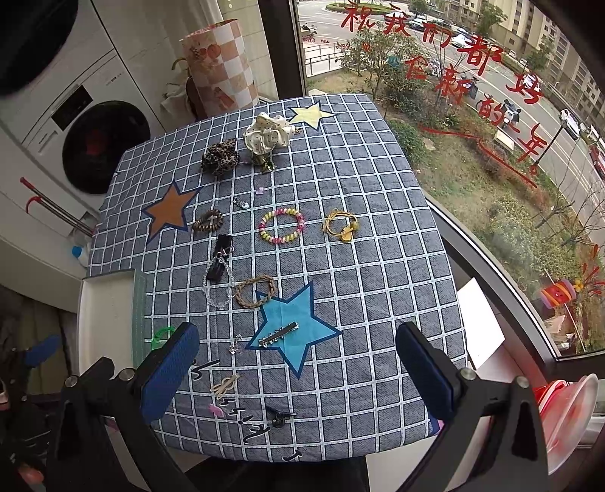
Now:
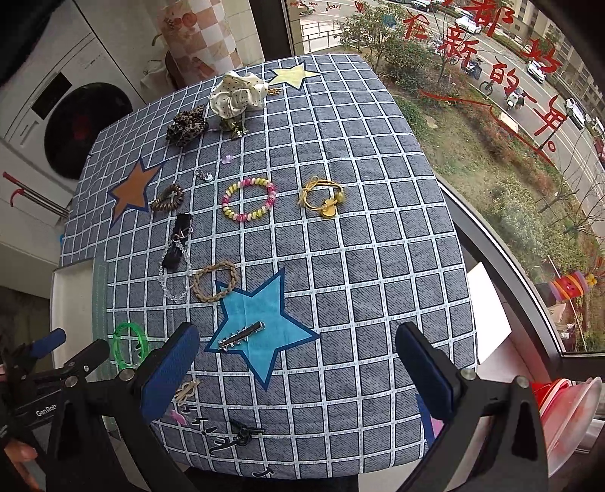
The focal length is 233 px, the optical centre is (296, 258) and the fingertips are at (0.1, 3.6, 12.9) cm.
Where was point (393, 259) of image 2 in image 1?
[396, 273]
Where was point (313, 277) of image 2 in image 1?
[335, 288]
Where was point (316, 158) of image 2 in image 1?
[334, 193]
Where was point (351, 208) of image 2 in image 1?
[363, 234]
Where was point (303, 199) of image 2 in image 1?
[326, 227]
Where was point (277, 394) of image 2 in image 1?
[308, 381]
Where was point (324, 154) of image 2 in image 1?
[341, 190]
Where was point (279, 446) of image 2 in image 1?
[307, 428]
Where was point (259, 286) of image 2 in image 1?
[293, 295]
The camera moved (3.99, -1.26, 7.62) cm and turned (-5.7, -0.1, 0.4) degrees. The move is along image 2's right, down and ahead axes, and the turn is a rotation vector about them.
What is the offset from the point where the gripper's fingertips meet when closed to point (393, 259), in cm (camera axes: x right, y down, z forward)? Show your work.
Match in image 1: (396, 273)
Lens distortion: too large to triangulate
Depth by eye: about 25.8 cm
Right of the camera: about 11.5 cm
Down from the camera: about 0.2 cm
From the fingertips = (right, down, depth) - fingertips = (11.5, 0.2, 25.8) - (0.1, 3.6, 12.9) = (11.4, -3.4, 12.9) cm
Between the fingers? no
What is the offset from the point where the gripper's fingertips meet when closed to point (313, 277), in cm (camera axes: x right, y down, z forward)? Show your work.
Match in image 1: (335, 288)
Lens distortion: too large to triangulate
Depth by eye: about 26.4 cm
Right of the camera = (x - centre x) * depth / focal length = (313 - 296) * 26.4 / 233 = 1.9 cm
Down from the camera = (y - centre y) * depth / focal length = (277 - 258) * 26.4 / 233 = 2.2 cm
From the fingertips = (right, down, depth) - fingertips = (1.9, 2.2, 26.4) - (0.1, 3.6, 12.9) = (1.8, -1.4, 13.5) cm
Between the fingers? no
